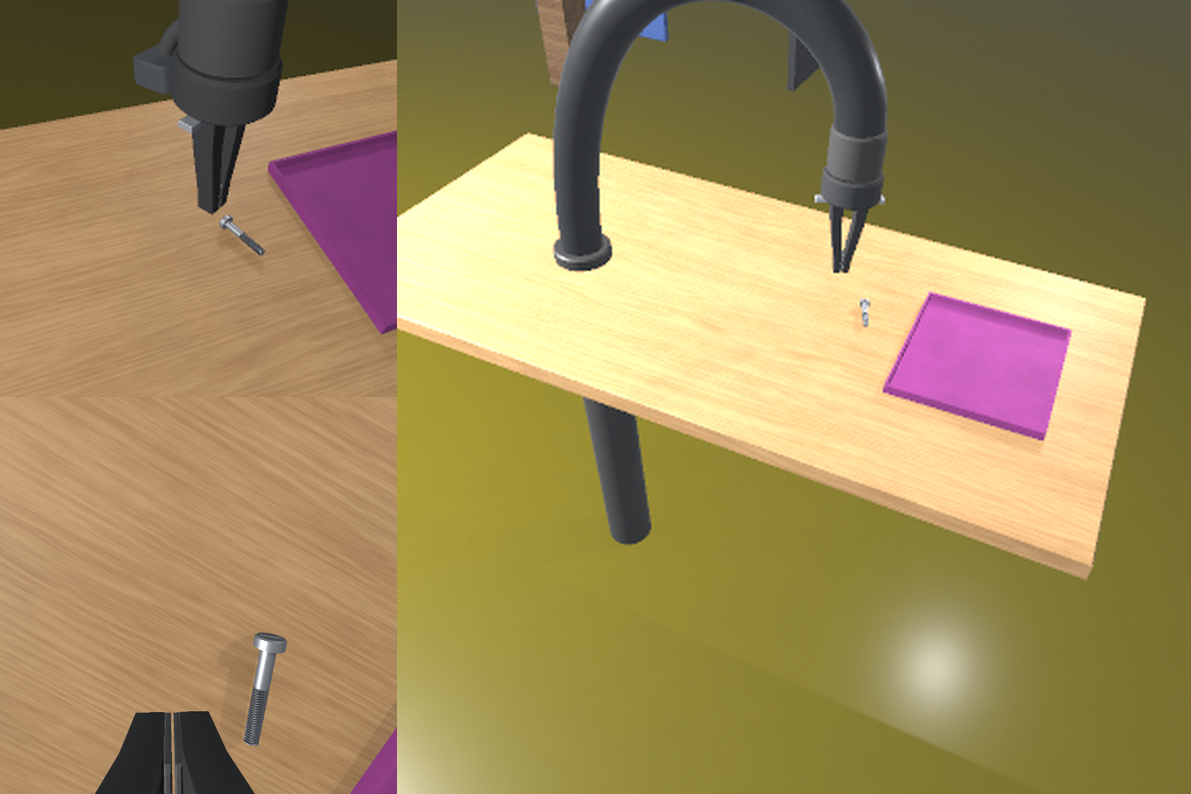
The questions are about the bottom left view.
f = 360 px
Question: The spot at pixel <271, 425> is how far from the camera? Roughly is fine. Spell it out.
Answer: seventeen centimetres

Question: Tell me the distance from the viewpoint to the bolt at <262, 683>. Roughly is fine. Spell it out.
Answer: eighteen centimetres

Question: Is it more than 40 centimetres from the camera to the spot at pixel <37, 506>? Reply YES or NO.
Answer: NO

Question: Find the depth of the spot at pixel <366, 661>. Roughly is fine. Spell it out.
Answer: nineteen centimetres

